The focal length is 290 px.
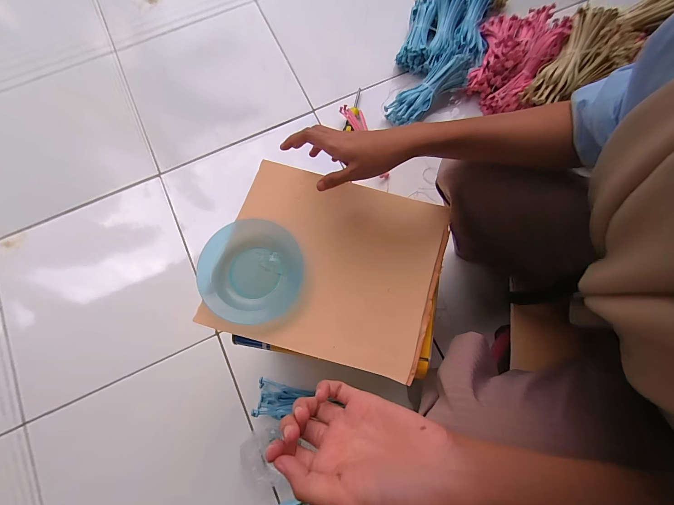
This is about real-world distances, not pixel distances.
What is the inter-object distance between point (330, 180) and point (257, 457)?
0.501 metres

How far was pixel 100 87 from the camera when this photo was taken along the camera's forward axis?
0.809m

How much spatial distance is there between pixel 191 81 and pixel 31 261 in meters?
0.872

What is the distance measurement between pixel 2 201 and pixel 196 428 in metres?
0.898

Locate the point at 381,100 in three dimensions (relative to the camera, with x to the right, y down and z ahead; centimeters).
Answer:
(11.1, -38.0, 73.6)

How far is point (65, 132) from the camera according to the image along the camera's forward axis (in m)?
0.870

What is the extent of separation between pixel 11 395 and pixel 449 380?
2.647 feet

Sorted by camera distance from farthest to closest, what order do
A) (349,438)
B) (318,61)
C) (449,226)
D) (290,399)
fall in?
(318,61)
(290,399)
(449,226)
(349,438)

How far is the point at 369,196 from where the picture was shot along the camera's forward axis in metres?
0.404

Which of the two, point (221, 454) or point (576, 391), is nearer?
point (576, 391)

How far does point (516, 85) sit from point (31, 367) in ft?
3.769

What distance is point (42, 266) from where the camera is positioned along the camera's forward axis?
629 millimetres

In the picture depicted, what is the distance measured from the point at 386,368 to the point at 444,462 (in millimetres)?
180

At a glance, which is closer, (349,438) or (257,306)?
(349,438)

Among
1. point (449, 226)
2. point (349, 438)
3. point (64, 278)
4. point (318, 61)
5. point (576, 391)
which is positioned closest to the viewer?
point (349, 438)

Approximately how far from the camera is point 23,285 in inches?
24.30

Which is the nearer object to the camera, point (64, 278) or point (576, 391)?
point (576, 391)

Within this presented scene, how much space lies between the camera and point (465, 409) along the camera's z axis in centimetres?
26.5

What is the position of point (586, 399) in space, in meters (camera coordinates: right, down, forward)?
(0.252, 0.148, 0.298)

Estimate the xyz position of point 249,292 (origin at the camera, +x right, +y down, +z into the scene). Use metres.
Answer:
(-0.112, 0.051, 0.377)

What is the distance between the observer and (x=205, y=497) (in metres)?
0.576

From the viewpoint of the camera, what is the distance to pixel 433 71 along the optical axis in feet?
2.209

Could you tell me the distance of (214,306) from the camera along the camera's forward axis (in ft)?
1.177
